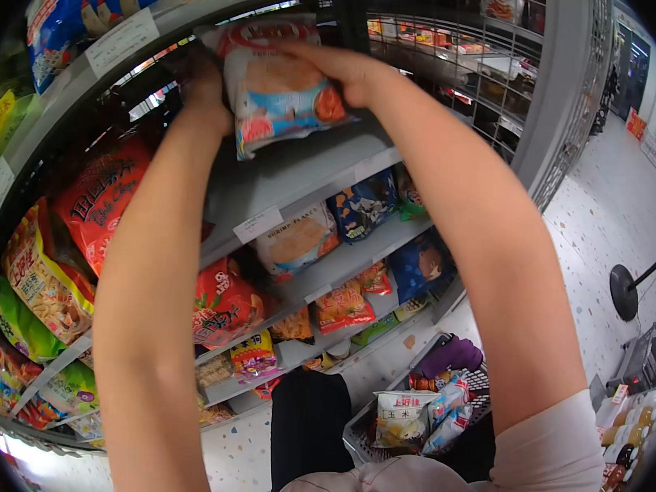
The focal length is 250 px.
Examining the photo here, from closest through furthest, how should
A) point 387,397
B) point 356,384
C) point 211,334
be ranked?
point 211,334 < point 387,397 < point 356,384

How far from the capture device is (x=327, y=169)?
288 millimetres

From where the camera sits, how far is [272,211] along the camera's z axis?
0.259 m

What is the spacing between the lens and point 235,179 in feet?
1.025

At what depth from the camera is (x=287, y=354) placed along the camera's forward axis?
0.608 m

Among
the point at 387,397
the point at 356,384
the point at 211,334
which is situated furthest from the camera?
the point at 356,384

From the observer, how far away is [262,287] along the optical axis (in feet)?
1.503

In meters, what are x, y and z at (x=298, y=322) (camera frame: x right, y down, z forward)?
(-0.072, 0.188, 0.601)

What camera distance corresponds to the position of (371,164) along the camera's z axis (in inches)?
11.23

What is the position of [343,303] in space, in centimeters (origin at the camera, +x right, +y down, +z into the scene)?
(3.7, 13.7, 59.3)

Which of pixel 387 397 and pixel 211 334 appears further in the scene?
pixel 387 397

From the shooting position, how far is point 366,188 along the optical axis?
0.421 m

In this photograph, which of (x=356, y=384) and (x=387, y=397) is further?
(x=356, y=384)

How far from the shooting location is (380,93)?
0.211 metres

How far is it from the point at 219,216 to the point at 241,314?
5.44 inches

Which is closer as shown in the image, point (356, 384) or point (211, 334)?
point (211, 334)

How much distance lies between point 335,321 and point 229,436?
73.7cm

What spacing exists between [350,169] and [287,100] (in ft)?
0.351

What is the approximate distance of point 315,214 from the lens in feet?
1.293

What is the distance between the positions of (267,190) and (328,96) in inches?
5.15

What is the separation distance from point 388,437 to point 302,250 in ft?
1.891

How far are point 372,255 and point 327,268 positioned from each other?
87 mm

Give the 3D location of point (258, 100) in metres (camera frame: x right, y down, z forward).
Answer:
(-0.067, -0.140, 0.209)
